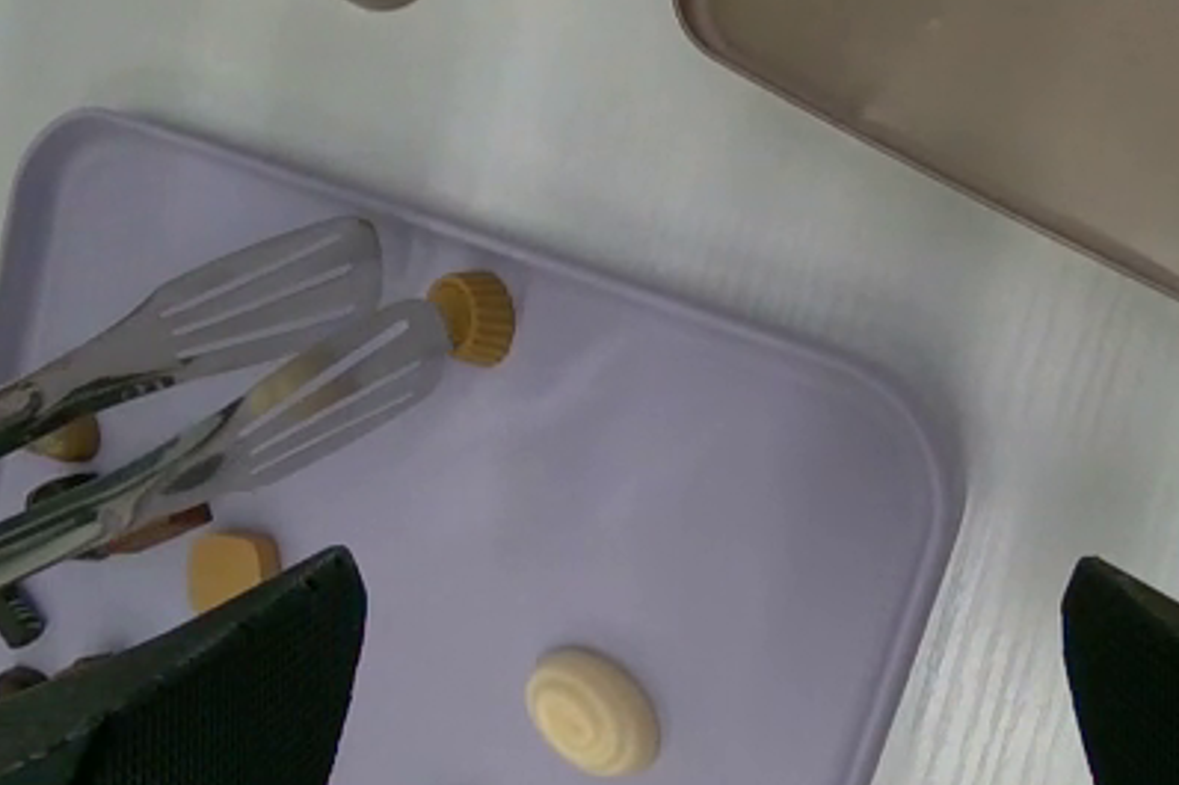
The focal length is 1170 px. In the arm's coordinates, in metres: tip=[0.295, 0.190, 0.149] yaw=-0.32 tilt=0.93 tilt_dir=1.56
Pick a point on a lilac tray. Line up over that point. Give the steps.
Lilac tray: at (682, 490)
Where the gripper would land: (928, 517)
Offset right in the image ≈ -0.063 m
Offset up in the image ≈ 0.005 m
Image right, in the arm's axes = (cos(yaw), sin(yaw)) = (cos(-0.32), sin(-0.32)) = (0.949, -0.315)
Image up, in the arm's axes = (-sin(yaw), cos(yaw)) = (0.315, 0.949)
Move = offset right · image right + offset up · image up = -0.063 · (0.949, -0.315) + 0.005 · (0.315, 0.949) = (-0.058, 0.025) m
Target = tip + move = (0.295, 0.190) + (-0.058, 0.025) = (0.237, 0.215) m
Length of the move = √((-0.058)² + 0.025²) = 0.063 m
Already lined up (within 0.02 m)? 0.063 ≥ 0.02, so no
